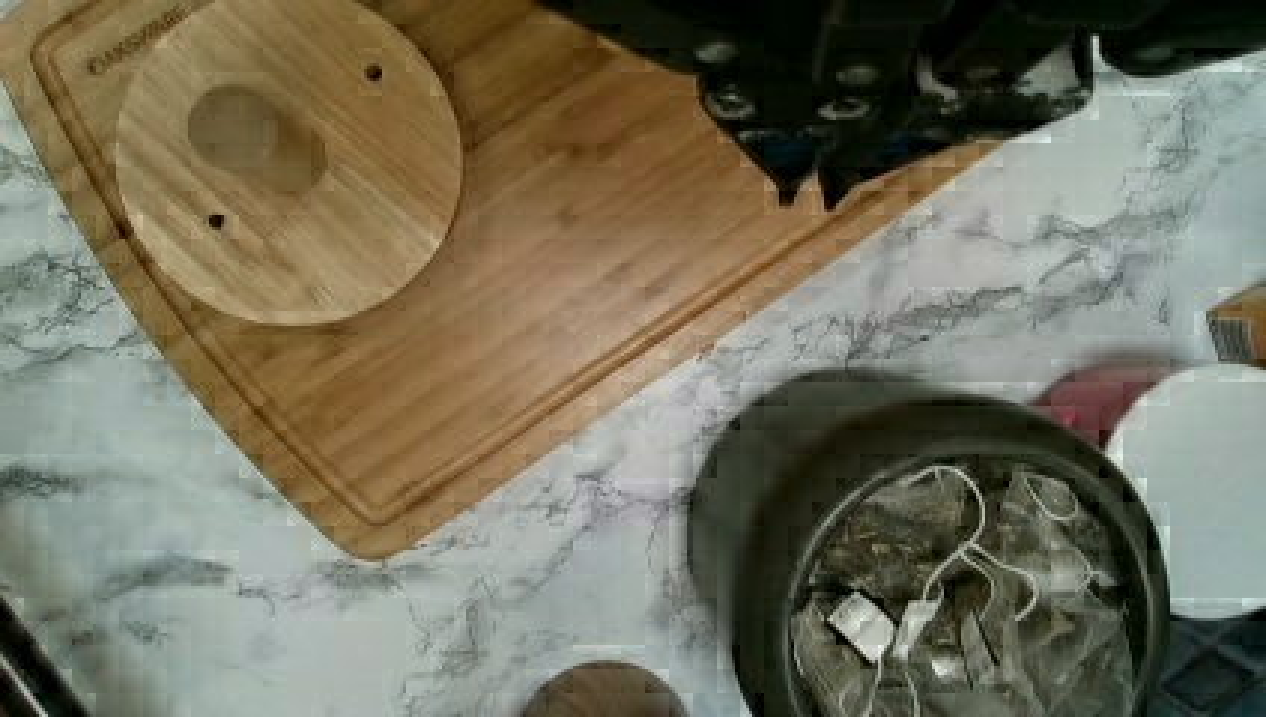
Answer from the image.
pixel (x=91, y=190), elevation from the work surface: 0.02 m.
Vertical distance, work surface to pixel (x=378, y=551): 0.02 m.
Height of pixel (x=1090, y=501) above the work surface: 0.14 m.
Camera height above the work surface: 0.45 m.
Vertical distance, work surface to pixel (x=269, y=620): 0.00 m.
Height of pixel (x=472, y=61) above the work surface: 0.02 m.
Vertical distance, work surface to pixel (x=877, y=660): 0.15 m.
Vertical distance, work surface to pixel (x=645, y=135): 0.02 m.
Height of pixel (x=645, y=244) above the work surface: 0.02 m.
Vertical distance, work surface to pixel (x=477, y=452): 0.02 m.
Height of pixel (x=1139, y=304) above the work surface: 0.00 m.
